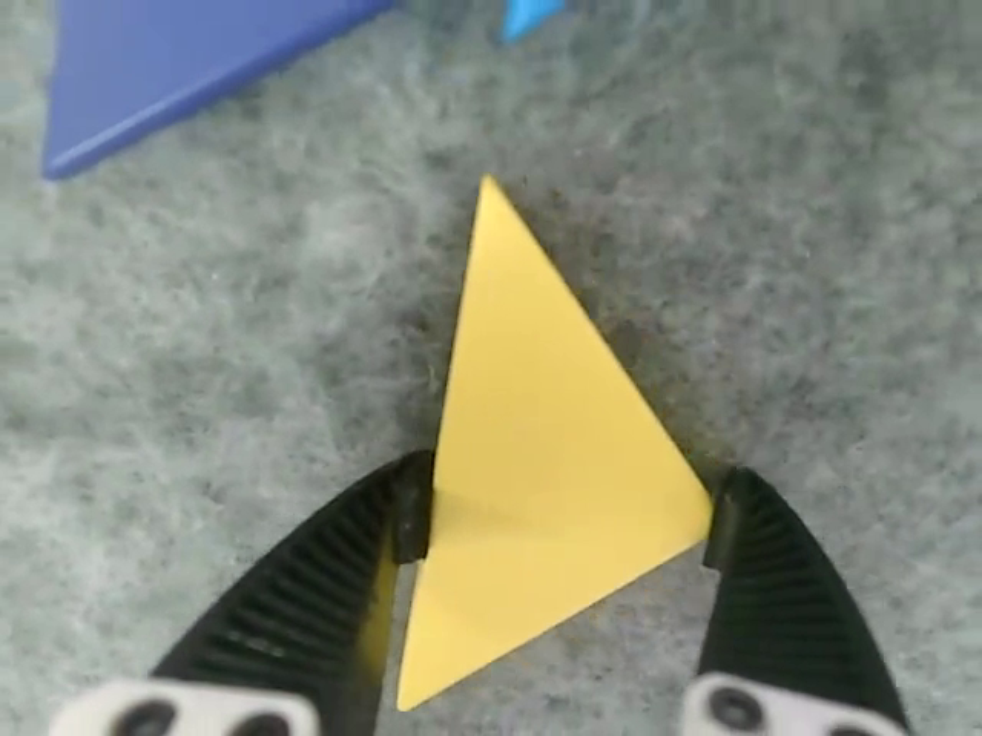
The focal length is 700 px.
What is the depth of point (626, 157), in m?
0.097
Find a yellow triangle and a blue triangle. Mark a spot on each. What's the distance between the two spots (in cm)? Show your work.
Yellow triangle: pixel (568, 491), depth ≈ 11.1 cm
Blue triangle: pixel (141, 62), depth ≈ 8.9 cm
Offset across the image ≈ 8.2 cm
Depth offset = 11.1 - 8.9 = 2.2 cm
Straight-line distance = sqrt(offset across the image^2 + depth offset^2) = sqrt(8.2^2 + 2.2^2) = 8.5 cm
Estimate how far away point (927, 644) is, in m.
0.130
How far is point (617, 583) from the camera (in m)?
0.116
